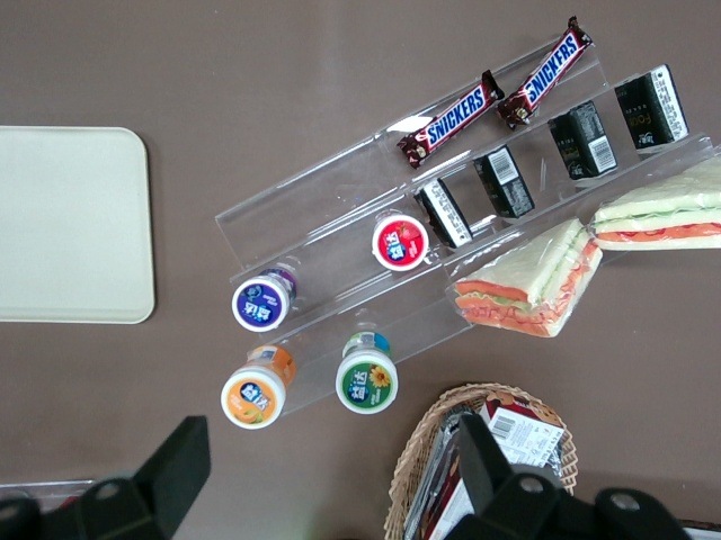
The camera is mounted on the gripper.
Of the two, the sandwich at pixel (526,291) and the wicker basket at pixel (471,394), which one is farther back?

the wicker basket

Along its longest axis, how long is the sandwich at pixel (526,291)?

13.8 cm

